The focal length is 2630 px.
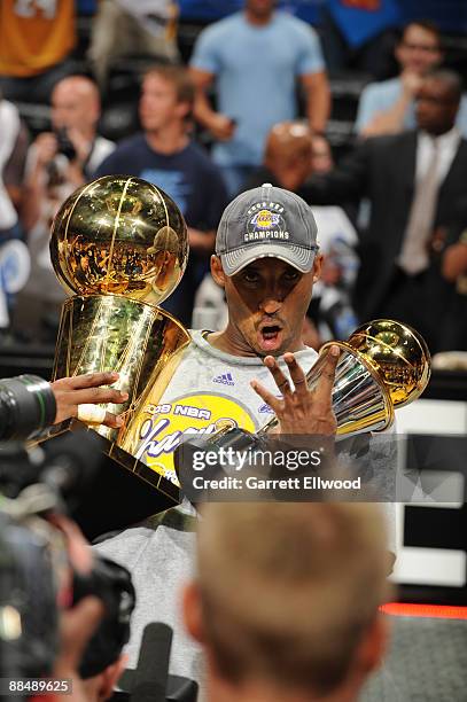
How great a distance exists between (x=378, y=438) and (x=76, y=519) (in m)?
0.77

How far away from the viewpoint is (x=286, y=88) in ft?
51.0

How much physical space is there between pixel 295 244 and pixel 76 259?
0.56 meters

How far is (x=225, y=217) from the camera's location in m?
6.46

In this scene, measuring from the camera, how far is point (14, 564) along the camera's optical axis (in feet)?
11.2

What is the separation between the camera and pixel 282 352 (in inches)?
250

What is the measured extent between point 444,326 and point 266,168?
4.50 feet

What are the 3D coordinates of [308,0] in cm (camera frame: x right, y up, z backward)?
(48, 227, -1705)

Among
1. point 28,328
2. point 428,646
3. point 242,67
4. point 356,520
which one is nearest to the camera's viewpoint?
point 356,520

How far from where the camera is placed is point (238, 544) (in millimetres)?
3357

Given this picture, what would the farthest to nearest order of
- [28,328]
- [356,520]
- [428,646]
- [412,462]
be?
[28,328], [428,646], [412,462], [356,520]

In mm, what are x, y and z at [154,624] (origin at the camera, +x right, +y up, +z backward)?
(-165, -570, -5480)

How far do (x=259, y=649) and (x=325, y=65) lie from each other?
13.9 metres

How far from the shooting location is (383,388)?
5.74 m

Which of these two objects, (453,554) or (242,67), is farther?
(242,67)

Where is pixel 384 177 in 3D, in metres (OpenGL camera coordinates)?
(0.79, 0.91, -13.72)

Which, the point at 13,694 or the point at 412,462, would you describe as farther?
the point at 412,462

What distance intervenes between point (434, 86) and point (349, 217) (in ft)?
2.72

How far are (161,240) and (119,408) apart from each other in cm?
75

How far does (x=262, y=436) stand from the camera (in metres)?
5.36

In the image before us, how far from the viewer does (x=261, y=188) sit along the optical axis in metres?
6.44

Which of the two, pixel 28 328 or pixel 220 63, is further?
pixel 220 63

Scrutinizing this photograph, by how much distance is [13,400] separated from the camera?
4976 millimetres
